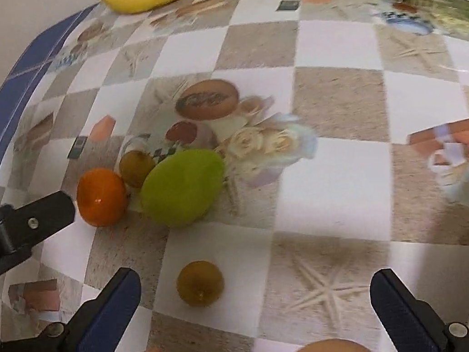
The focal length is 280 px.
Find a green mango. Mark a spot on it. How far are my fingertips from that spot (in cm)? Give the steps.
Where the fingertips would meet: at (255, 269), depth ≈ 12.9 cm
Green mango: at (185, 183), depth ≈ 14.6 cm
Forward = object depth - fingertip depth = 14.6 - 12.9 = 1.7 cm
Right of the fingertips ≈ -3.7 cm
Down from the fingertips ≈ -4.1 cm
Straight-line distance = sqrt(forward^2 + right^2 + down^2) = sqrt(1.7^2 + (-3.7)^2 + (-4.1)^2) = 5.8 cm
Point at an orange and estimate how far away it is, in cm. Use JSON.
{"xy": [101, 189], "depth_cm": 16.0}
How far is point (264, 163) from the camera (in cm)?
17.3
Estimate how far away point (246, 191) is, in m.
0.170
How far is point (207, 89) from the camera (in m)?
0.208
